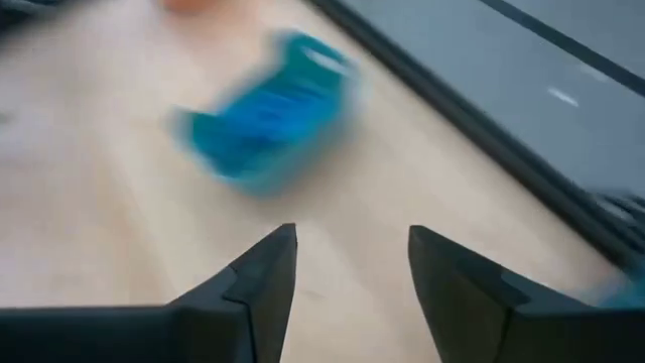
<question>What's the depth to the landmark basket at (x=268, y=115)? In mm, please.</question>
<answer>300 mm from the camera.</answer>
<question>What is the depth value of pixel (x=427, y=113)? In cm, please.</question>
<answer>Around 31.9 cm.</answer>
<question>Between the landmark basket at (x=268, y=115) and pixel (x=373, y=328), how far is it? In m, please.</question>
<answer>My estimate is 0.200 m.</answer>
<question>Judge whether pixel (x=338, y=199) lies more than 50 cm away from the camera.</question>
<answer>no</answer>
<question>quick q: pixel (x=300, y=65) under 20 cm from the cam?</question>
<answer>no</answer>
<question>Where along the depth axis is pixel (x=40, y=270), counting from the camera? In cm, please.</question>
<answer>I'd say 30.8 cm.</answer>
